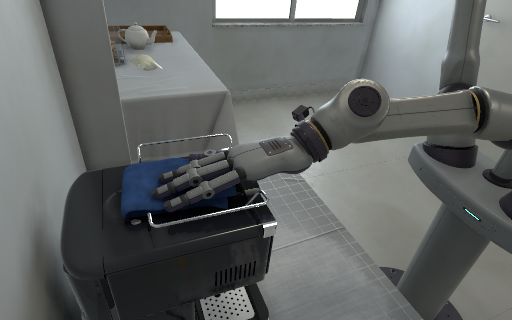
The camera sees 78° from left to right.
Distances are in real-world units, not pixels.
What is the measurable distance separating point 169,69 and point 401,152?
197.9cm

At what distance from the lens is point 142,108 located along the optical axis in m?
1.414

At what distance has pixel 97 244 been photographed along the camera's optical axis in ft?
1.213

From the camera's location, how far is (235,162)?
1.396 ft

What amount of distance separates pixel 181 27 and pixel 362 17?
6.298ft

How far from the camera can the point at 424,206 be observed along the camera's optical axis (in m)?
2.097

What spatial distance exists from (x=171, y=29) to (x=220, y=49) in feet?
1.534

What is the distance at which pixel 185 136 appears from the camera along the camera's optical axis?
1566mm

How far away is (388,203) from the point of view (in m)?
2.094

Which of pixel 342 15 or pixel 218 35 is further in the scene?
pixel 342 15

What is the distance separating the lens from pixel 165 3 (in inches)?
99.91

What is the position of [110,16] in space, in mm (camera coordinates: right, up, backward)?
(-1121, 1106, -2440)

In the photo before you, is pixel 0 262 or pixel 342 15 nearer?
pixel 0 262

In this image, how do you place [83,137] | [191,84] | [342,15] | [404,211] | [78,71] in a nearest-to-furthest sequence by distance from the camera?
[78,71] → [83,137] → [191,84] → [404,211] → [342,15]

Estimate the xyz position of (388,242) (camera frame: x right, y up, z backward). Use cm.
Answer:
(75.7, -47.1, -180.9)

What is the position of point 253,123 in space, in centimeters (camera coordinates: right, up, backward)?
(-2.3, 33.2, -287.8)

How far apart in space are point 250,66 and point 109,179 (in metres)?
2.831

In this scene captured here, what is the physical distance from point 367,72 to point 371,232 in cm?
233.7

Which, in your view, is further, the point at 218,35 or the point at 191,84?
the point at 218,35

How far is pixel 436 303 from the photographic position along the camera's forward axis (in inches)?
46.14

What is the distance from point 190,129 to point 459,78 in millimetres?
1120

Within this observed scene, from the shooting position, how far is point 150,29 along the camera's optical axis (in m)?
2.329

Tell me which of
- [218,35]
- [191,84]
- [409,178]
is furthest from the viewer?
[218,35]
